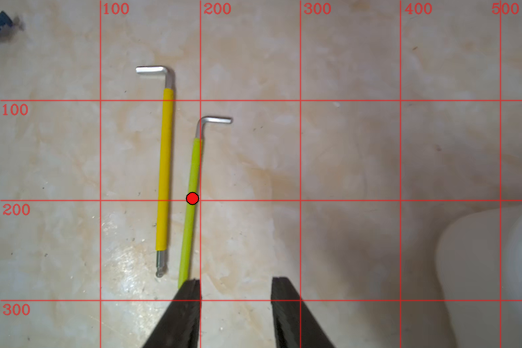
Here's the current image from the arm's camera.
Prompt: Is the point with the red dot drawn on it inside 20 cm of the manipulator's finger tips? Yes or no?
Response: Yes

